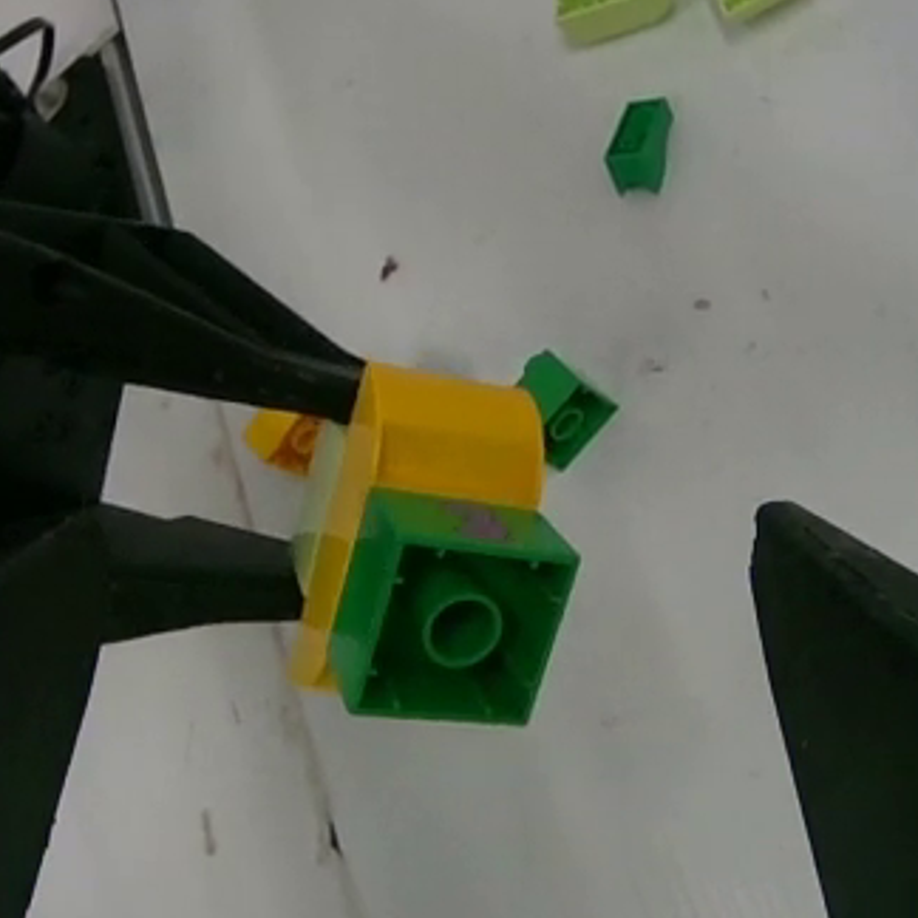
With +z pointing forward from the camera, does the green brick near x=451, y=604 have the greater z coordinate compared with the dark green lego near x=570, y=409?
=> no
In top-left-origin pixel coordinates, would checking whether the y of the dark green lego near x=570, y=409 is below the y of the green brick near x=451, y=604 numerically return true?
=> yes
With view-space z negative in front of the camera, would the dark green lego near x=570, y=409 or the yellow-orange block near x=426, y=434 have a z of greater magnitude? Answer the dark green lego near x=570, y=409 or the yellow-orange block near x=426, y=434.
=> the dark green lego
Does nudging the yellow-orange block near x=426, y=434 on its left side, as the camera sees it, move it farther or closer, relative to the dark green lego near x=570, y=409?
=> closer
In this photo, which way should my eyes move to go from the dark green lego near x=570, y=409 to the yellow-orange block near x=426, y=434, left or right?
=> left
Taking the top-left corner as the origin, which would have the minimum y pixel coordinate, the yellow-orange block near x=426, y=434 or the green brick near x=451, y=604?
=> the yellow-orange block
